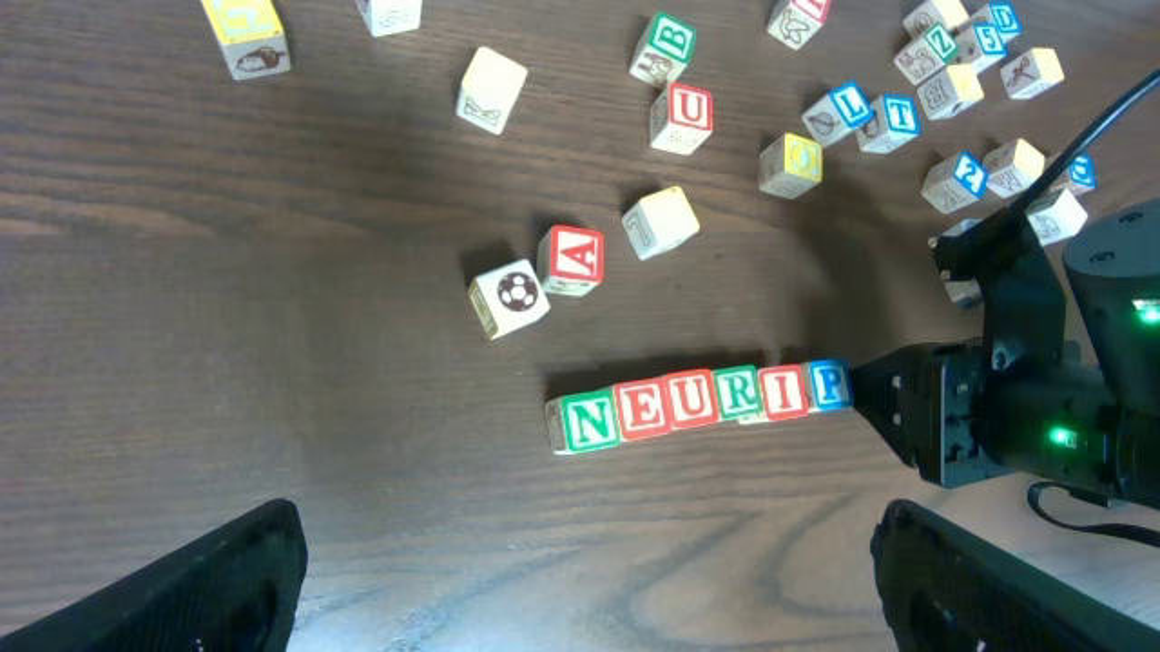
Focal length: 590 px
For horizontal centring in the image, the blue-faced cube near (x=892, y=129) has to move to the left.
Answer: to be horizontally centred in the photo, the yellow-faced cube near (x=791, y=156) moves left.
